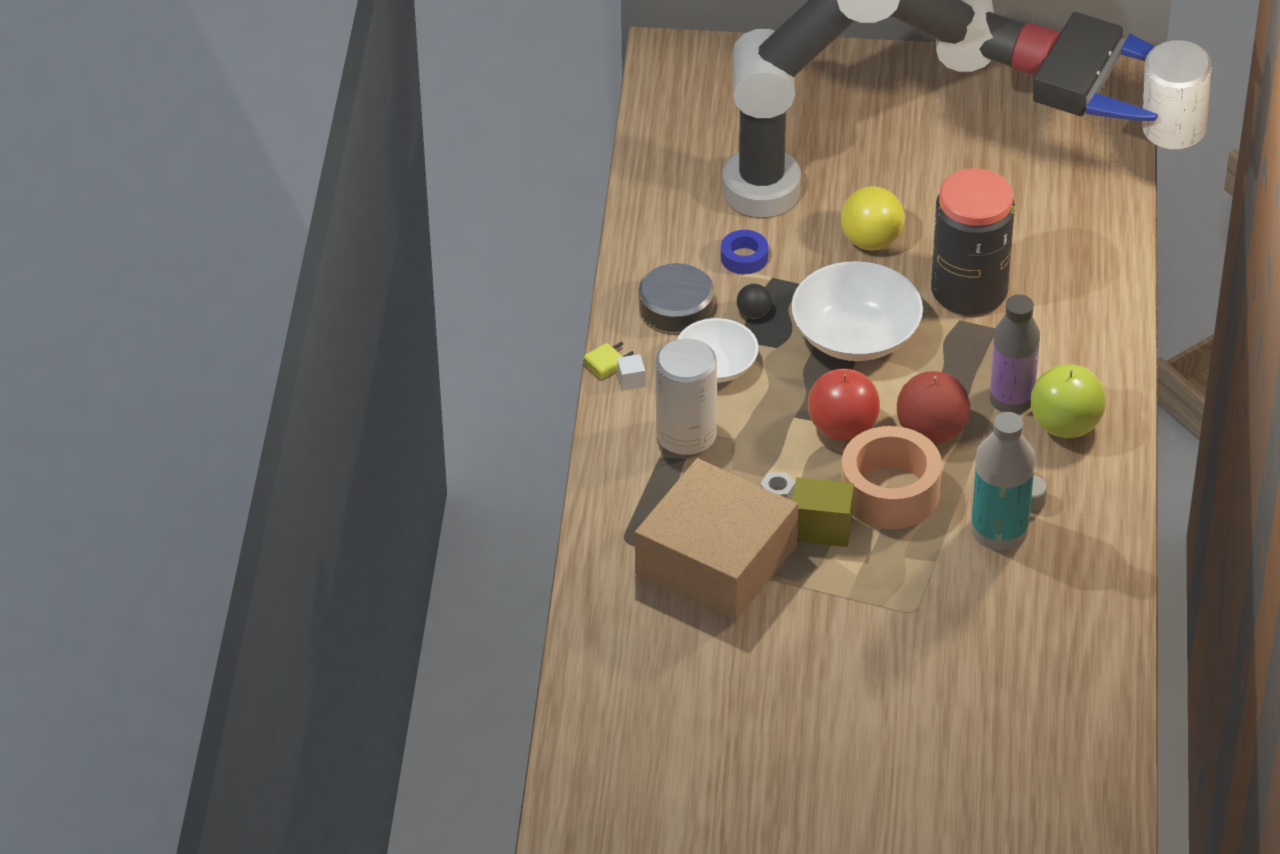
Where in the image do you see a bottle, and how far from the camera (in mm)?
(1003, 485), 4115 mm

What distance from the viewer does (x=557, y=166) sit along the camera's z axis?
19.395ft

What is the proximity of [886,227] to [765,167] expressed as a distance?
0.162 meters

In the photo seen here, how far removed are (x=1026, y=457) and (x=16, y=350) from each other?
6.647 feet

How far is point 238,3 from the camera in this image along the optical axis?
20.269 ft

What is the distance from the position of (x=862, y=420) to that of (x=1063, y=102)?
0.483m

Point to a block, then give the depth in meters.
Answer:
[824, 511], 4.158 meters

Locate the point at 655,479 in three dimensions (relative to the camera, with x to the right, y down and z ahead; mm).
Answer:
(17, 57, 4264)

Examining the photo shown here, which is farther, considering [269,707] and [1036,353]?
[1036,353]

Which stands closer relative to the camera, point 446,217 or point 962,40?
point 962,40

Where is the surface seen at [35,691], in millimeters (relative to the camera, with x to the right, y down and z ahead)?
(-802, 351, 5216)

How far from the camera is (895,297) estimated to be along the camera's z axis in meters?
4.422

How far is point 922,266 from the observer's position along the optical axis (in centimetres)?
448.9

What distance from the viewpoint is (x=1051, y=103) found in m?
4.480

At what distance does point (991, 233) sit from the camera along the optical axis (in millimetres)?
4338

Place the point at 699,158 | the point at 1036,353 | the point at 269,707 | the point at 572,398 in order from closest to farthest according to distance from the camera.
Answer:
the point at 269,707 < the point at 1036,353 < the point at 699,158 < the point at 572,398

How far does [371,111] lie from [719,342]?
0.487 metres

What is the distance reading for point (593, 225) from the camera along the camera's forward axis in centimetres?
582.2

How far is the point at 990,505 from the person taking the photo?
4.143m
